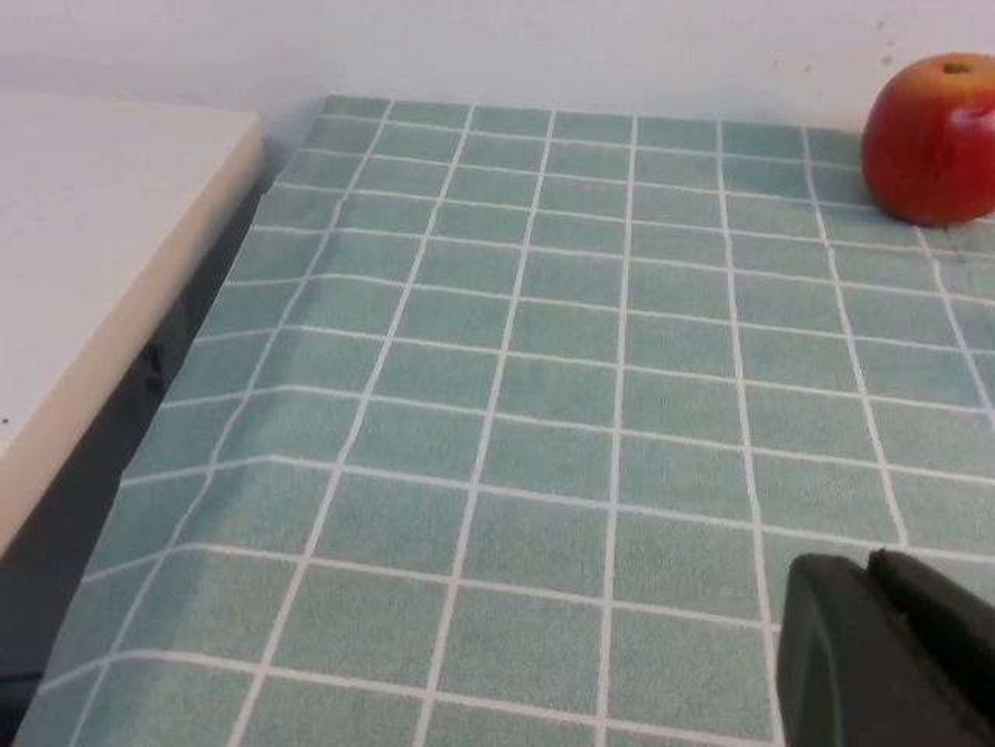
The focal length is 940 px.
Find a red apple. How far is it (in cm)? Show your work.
Position in the image: (936, 140)
Opposite edges: (928, 58), (928, 224)
Apparent span = 224 - 58 = 166 px
Real span ≈ 8.6 cm
Distance = focal length * real span / apparent span = 940 * 8.6 / 166 = 48.7 cm
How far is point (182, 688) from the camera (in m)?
0.28
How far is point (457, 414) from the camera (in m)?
0.38
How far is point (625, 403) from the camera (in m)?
0.39
